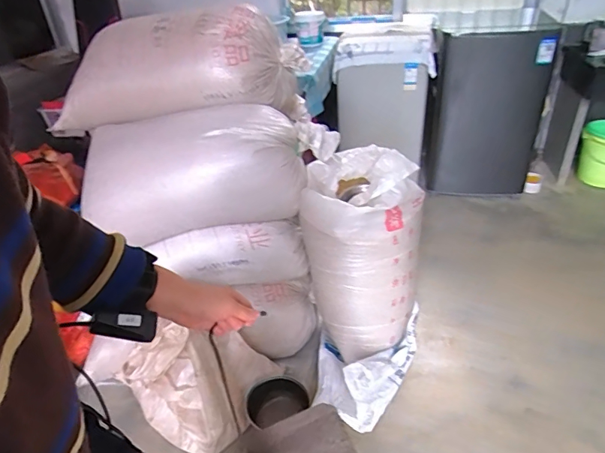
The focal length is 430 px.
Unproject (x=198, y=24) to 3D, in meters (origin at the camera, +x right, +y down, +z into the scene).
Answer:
(-0.309, -0.601, 1.277)

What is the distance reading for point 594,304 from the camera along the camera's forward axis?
5.539ft

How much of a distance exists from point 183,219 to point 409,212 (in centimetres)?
68.5

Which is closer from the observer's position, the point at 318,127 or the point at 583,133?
the point at 318,127

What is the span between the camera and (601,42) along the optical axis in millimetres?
2203

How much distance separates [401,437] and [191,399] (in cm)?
62.9

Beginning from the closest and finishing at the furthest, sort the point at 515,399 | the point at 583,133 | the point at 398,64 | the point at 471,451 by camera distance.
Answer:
the point at 471,451 → the point at 515,399 → the point at 398,64 → the point at 583,133

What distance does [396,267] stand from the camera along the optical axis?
1.33 meters

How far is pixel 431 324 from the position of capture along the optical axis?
1630 mm

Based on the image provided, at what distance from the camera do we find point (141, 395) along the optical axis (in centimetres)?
135.3

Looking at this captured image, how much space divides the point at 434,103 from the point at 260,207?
4.068ft

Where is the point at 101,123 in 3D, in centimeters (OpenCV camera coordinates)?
(-64.0, -32.9, 137.2)

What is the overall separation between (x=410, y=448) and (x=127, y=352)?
0.88 m

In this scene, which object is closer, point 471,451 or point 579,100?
point 471,451

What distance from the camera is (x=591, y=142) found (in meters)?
2.20

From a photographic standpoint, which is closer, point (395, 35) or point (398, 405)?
point (398, 405)

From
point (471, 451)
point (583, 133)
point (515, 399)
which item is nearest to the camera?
point (471, 451)

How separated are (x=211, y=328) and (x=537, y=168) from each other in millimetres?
2354

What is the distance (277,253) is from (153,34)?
780 millimetres

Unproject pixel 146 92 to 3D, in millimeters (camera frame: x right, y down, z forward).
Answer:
(-488, -420, 1347)

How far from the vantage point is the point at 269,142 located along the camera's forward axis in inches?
49.88

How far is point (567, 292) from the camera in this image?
5.763 ft

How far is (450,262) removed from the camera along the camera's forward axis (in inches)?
75.17
